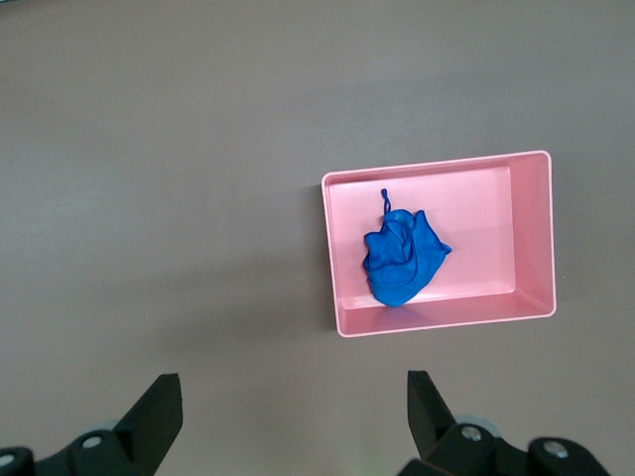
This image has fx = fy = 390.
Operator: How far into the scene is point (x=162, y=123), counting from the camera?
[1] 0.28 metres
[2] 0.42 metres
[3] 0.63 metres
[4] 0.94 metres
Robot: [3] 0.63 metres
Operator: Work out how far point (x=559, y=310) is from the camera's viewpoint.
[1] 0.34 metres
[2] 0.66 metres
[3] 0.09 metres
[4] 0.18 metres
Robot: [2] 0.66 metres
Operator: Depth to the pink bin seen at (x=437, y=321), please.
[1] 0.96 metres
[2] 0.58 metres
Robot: [2] 0.58 metres
